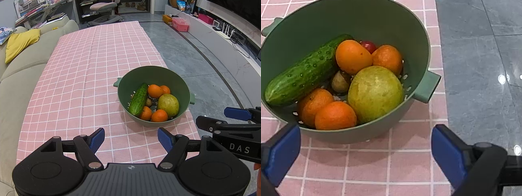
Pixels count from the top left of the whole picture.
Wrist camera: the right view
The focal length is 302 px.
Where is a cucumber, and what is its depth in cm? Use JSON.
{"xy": [307, 70], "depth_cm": 32.8}
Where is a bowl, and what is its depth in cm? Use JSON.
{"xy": [371, 12], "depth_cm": 38.4}
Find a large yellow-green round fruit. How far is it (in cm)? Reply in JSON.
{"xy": [375, 95], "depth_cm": 30.1}
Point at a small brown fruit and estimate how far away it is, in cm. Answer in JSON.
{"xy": [340, 81], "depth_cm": 36.4}
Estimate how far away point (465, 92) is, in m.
0.809
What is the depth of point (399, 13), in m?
0.358
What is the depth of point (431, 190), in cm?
28.5
